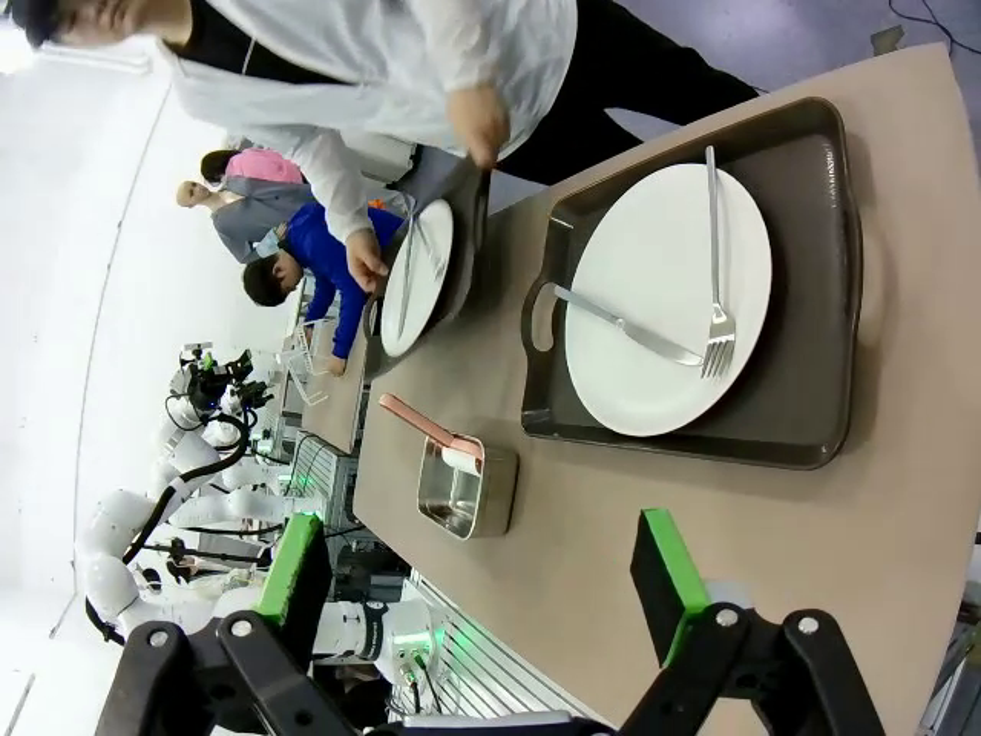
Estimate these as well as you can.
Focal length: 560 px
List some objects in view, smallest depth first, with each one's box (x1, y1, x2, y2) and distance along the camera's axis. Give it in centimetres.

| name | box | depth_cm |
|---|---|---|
| silver fork | [702, 146, 736, 379] | 42.5 |
| silver knife | [553, 285, 702, 366] | 48.7 |
| white plate | [566, 164, 773, 435] | 52.8 |
| pink handled brush | [379, 394, 483, 475] | 69.8 |
| rectangular metal container | [418, 437, 518, 540] | 76.7 |
| white plate | [380, 199, 454, 357] | 85.3 |

